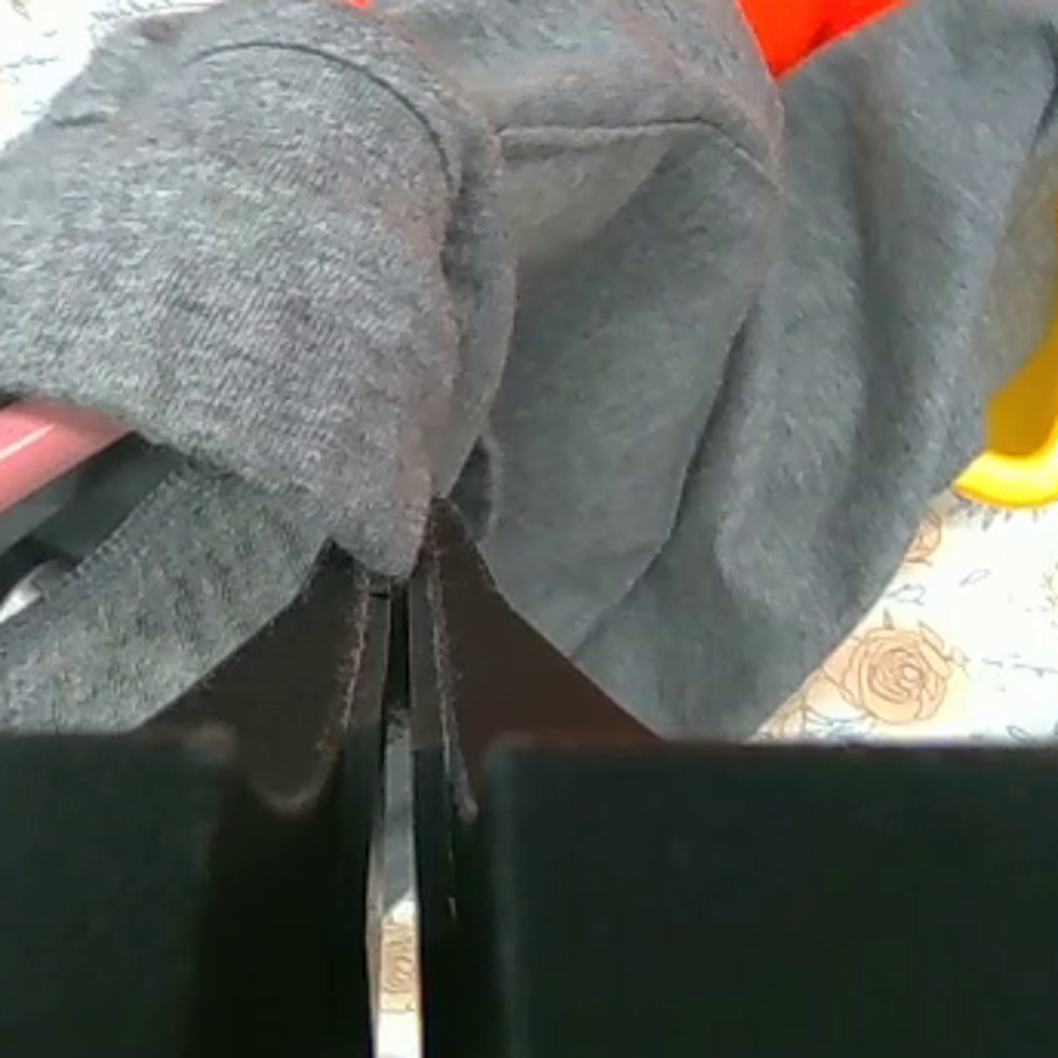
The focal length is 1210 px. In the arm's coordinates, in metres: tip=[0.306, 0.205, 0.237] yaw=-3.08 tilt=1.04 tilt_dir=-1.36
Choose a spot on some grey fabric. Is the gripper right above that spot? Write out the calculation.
Grey fabric: at (281, 241)
Where the gripper would land: (405, 525)
Error right in the picture ≈ -0.001 m
Error up in the picture ≈ 0.026 m
Picture right, in the arm's axes = (cos(yaw), sin(yaw)) = (cos(-3.08), sin(-3.08)) = (-0.998, -0.062)
Picture up, in the arm's axes = (-sin(yaw), cos(yaw)) = (0.062, -0.998)
Move = error right × picture right + error up × picture up = -0.001 × (-0.998, -0.062) + 0.026 × (0.062, -0.998) = (0.003, -0.026) m
Target = tip + move = (0.306, 0.205) + (0.003, -0.026) = (0.309, 0.179) m
Length of the move = √(0.003² + (-0.026)²) = 0.026 m
Lined up (within 0.02 m)? 0.026 ≥ 0.02, so no
